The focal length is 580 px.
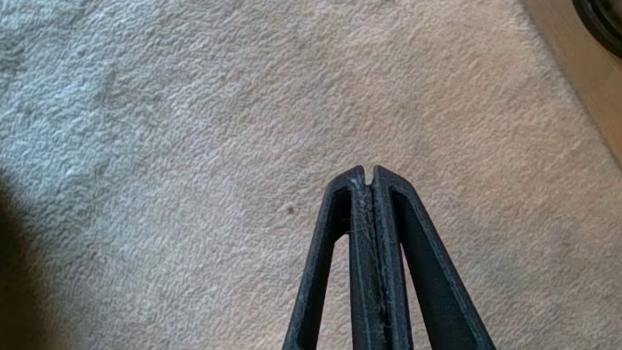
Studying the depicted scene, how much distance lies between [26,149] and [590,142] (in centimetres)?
61.7

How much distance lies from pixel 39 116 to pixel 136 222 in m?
0.155

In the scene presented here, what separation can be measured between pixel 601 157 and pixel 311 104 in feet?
1.071

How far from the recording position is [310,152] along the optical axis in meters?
0.641

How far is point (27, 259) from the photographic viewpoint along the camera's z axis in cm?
63.1

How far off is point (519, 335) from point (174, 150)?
1.411 feet

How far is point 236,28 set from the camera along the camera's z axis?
648 mm

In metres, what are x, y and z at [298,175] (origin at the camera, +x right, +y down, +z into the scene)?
(-0.014, 0.002, 0.640)

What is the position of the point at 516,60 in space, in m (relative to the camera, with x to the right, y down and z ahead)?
(0.225, -0.125, 0.650)

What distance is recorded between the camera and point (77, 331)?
0.627 meters

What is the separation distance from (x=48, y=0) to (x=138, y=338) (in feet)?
1.246

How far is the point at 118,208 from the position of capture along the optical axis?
24.99 inches

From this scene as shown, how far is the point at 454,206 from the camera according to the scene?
25.16 inches

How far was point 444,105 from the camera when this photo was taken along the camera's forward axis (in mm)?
646

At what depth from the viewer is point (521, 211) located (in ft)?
2.098

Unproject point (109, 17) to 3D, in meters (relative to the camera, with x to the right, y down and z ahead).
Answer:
(-0.219, -0.169, 0.647)

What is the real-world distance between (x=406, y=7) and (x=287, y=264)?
1.015 ft

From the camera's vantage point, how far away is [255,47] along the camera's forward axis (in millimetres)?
647
